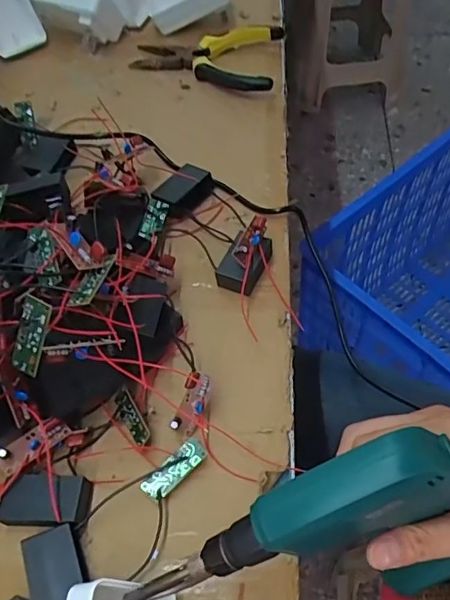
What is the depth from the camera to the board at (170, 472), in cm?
33.2
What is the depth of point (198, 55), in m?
0.531
